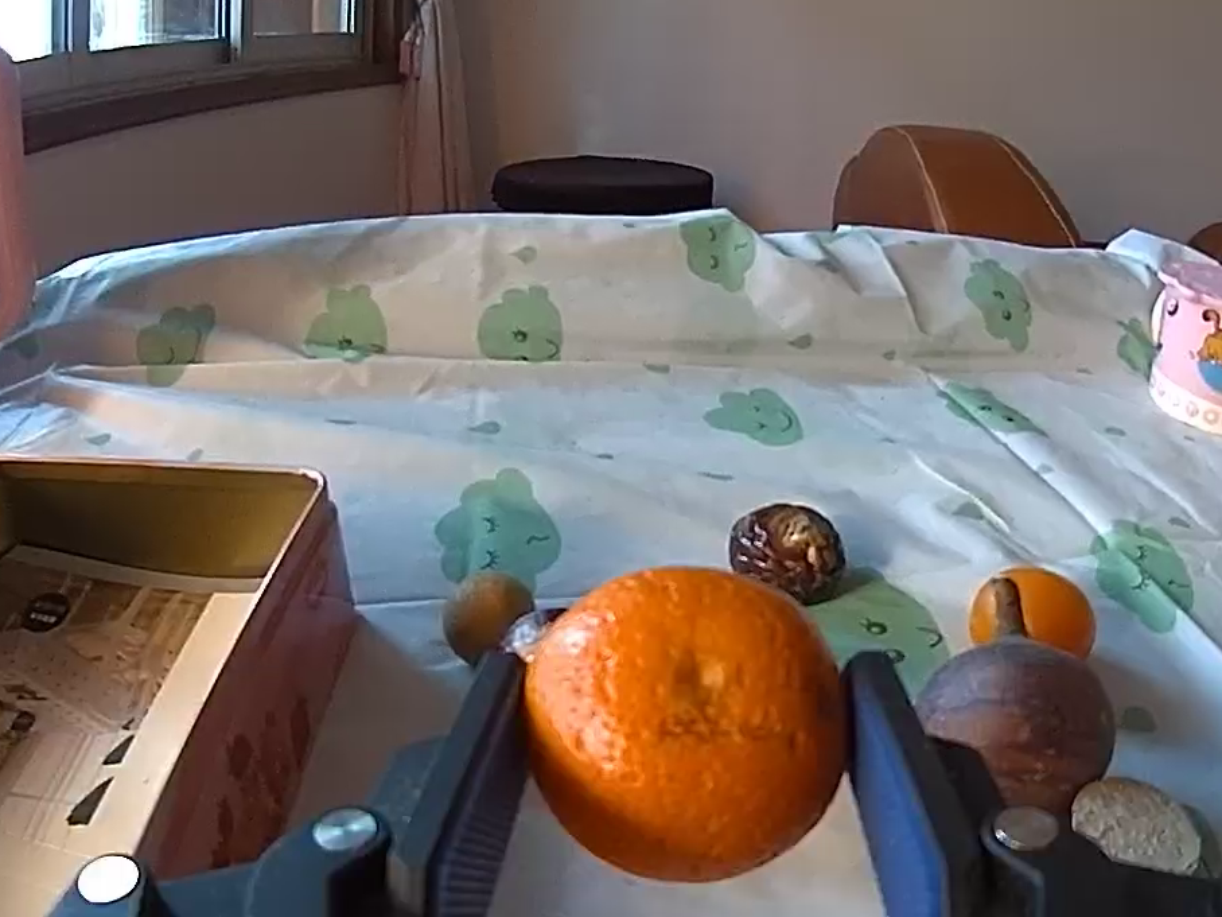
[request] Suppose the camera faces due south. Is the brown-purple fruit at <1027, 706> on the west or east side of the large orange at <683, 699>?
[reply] west
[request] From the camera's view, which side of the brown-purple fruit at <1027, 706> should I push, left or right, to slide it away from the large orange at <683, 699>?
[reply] left
